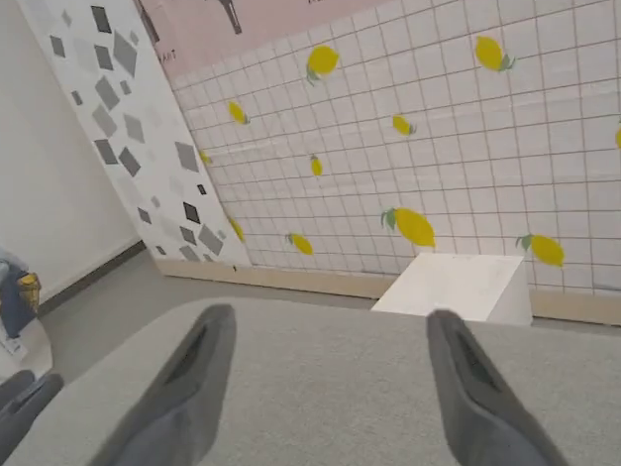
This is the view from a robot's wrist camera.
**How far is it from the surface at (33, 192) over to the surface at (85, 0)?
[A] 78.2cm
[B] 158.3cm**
[A] 78.2cm

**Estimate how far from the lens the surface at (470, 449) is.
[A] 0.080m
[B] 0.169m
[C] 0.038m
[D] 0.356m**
[A] 0.080m

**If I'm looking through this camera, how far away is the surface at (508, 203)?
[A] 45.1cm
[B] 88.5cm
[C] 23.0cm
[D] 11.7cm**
[B] 88.5cm

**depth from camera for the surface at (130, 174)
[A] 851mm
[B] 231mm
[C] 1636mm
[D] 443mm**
[C] 1636mm

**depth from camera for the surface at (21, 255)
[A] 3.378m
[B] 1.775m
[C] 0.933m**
[B] 1.775m

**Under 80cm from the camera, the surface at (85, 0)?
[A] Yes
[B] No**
[B] No

